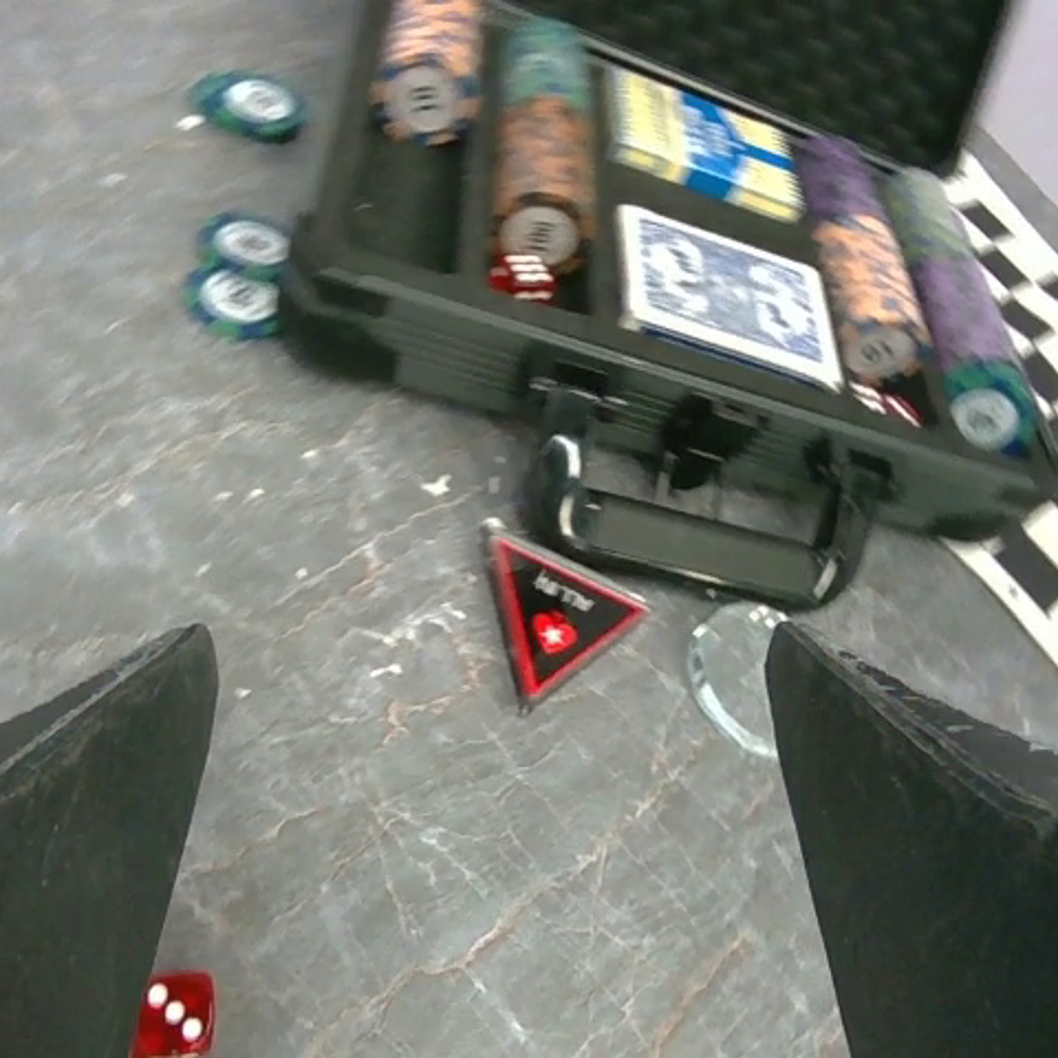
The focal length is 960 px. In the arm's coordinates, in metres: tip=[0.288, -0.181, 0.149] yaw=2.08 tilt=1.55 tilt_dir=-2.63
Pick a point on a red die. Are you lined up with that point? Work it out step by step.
Red die: pixel (195, 1001)
Going straight down, the gripper lands at: (319, 907)
Offset right in the picture ≈ -0.028 m
Offset up in the picture ≈ -0.028 m
Picture right, in the arm's axes = (cos(yaw), sin(yaw)) = (cos(2.08), sin(2.08)) = (-0.487, 0.873)
Picture up, in the arm's axes = (-sin(yaw), cos(yaw)) = (-0.873, -0.487)
Move = offset right × picture right + offset up × picture up = -0.028 × (-0.487, 0.873) + (-0.028) × (-0.873, -0.487) = (0.038, -0.011) m
Goal = tip + move = (0.288, -0.181) + (0.038, -0.011) = (0.326, -0.192) m
Length of the move = √(0.038² + (-0.011)²) = 0.040 m
Lined up (within 0.02 m)? 0.040 ≥ 0.02, so no
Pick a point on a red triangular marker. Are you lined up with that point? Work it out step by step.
Red triangular marker: pixel (569, 611)
Going straight down, the gripper lands at: (319, 907)
Offset right in the picture ≈ 0.072 m
Offset up in the picture ≈ 0.103 m
Picture right, in the arm's axes = (cos(yaw), sin(yaw)) = (cos(2.08), sin(2.08)) = (-0.487, 0.873)
Picture up, in the arm's axes = (-sin(yaw), cos(yaw)) = (-0.873, -0.487)
Move = offset right × picture right + offset up × picture up = 0.072 × (-0.487, 0.873) + 0.103 × (-0.873, -0.487) = (-0.125, 0.013) m
Goal = tip + move = (0.288, -0.181) + (-0.125, 0.013) = (0.163, -0.168) m
Length of the move = √((-0.125)² + 0.013²) = 0.126 m
Lined up (within 0.02 m)? 0.126 ≥ 0.02, so no
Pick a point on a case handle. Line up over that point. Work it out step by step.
Case handle: pixel (602, 527)
Going straight down, the gripper lands at: (319, 907)
Offset right in the picture ≈ 0.080 m
Offset up in the picture ≈ 0.132 m
Picture right, in the arm's axes = (cos(yaw), sin(yaw)) = (cos(2.08), sin(2.08)) = (-0.487, 0.873)
Picture up, in the arm's axes = (-sin(yaw), cos(yaw)) = (-0.873, -0.487)
Move = offset right × picture right + offset up × picture up = 0.080 × (-0.487, 0.873) + 0.132 × (-0.873, -0.487) = (-0.154, 0.006) m
Goal = tip + move = (0.288, -0.181) + (-0.154, 0.006) = (0.134, -0.175) m
Length of the move = √((-0.154)² + 0.006²) = 0.154 m
Already lined up (within 0.02 m)? 0.154 ≥ 0.02, so no
